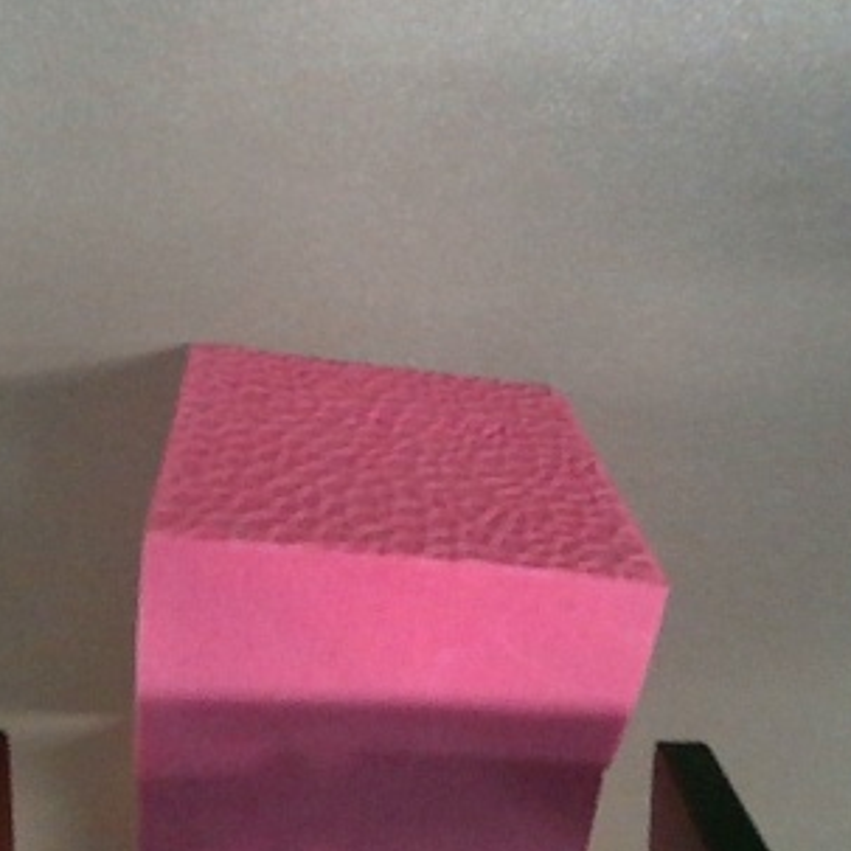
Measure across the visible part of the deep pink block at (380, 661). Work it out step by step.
Actual span ≈ 5.9 cm
Edges: (140, 644), (641, 681)
Span in the image = √((641 - 140)² + (681 - 644)²) = 502 px
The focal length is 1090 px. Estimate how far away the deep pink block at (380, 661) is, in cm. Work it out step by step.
Depth = focal length · actual span / span in the image = 1090 · 5.9 / 502 = 12.8 cm
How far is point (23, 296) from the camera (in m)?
0.162
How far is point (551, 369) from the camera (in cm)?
17.4
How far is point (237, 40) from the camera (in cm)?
15.2
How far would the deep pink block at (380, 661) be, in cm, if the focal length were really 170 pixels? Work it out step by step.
Depth = focal length · actual span / span in the image = 170 · 5.9 / 502 = 2.0 cm
